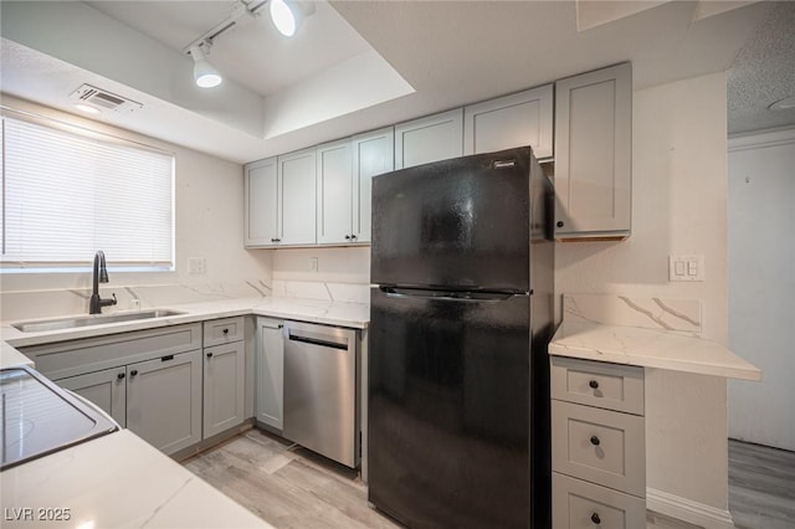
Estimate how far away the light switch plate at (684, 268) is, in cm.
168.5
